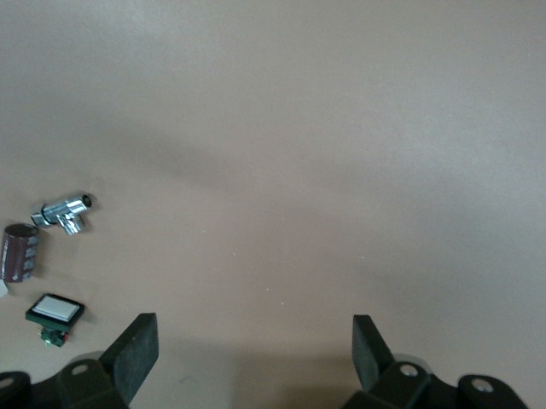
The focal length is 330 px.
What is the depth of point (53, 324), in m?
0.374
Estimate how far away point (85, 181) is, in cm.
35.3
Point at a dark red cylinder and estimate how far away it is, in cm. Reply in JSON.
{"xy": [18, 252], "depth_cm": 35.6}
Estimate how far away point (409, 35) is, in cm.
30.3
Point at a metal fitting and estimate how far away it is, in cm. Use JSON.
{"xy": [63, 212], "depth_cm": 34.3}
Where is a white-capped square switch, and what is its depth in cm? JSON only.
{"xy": [55, 312], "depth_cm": 37.8}
